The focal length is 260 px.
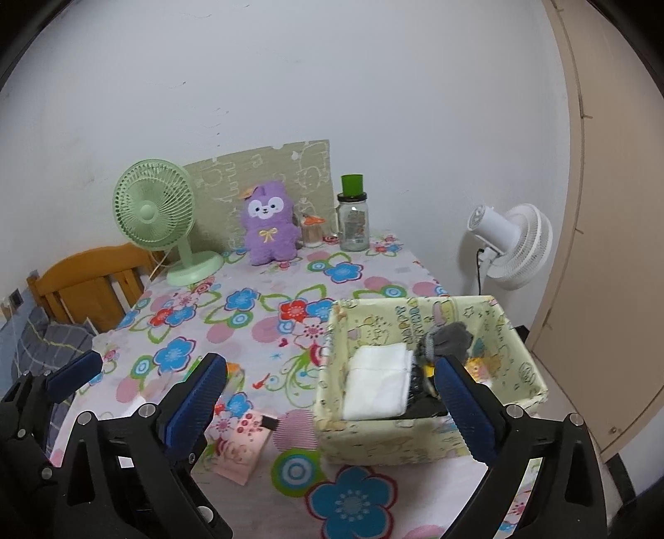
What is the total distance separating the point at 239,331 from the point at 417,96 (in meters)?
0.77

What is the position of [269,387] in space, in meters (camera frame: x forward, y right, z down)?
(0.306, -0.079, 0.134)

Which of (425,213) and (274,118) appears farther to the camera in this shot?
(425,213)

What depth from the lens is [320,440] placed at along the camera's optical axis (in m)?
0.16

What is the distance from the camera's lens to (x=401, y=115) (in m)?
0.60

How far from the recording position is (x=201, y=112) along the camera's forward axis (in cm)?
52.4

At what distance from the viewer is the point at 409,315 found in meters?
0.28

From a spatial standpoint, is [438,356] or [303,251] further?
[303,251]

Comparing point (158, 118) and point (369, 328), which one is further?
point (158, 118)

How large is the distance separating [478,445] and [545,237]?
74.1 cm

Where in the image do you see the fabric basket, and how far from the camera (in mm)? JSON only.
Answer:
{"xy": [419, 440], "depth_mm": 156}

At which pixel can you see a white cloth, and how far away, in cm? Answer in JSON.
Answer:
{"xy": [380, 386], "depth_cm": 23.9}

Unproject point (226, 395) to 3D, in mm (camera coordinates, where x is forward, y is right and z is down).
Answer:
(295, -136, 147)

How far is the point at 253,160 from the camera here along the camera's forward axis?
0.62 metres

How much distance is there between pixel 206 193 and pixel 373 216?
0.50 metres

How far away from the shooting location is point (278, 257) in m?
0.62

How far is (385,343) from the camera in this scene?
11.79 inches

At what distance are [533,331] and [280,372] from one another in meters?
1.41

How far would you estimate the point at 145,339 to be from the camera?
39.8cm
